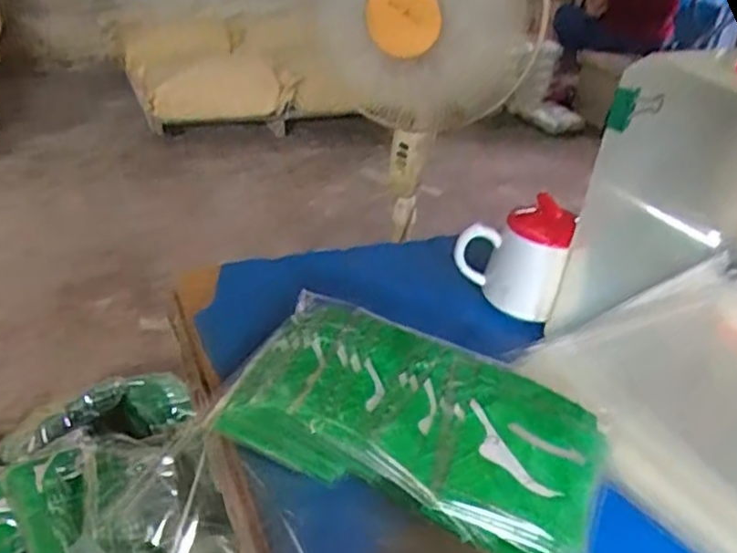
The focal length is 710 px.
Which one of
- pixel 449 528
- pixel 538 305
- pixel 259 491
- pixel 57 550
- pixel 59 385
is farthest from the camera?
pixel 59 385

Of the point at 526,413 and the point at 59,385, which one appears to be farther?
the point at 59,385

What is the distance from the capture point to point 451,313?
760 millimetres

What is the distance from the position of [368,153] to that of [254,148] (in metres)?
0.380

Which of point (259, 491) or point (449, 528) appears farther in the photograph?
point (259, 491)

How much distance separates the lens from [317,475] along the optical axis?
524mm

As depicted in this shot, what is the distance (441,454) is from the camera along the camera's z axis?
0.506m

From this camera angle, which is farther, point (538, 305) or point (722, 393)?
point (722, 393)

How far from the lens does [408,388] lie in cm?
55.5

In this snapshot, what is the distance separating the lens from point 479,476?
0.494 m

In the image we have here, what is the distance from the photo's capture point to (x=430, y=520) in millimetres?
493

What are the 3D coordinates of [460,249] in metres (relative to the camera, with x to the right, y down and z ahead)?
(0.090, -0.027, 0.713)

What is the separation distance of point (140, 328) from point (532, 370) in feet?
4.426

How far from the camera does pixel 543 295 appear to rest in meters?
0.683

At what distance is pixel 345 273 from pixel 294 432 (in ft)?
0.838

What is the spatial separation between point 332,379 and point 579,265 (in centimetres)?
24.8

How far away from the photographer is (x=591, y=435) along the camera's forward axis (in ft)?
1.811

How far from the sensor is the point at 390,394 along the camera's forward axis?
0.546 meters

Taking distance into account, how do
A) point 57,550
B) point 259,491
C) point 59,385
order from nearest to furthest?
point 259,491 < point 57,550 < point 59,385

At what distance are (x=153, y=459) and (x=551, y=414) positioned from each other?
91.6 cm

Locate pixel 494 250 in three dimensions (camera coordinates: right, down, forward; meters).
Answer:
(0.121, -0.025, 0.697)

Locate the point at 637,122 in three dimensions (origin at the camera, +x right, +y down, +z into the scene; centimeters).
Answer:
(21.2, -12.2, 57.8)

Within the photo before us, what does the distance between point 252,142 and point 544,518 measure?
2.041 meters
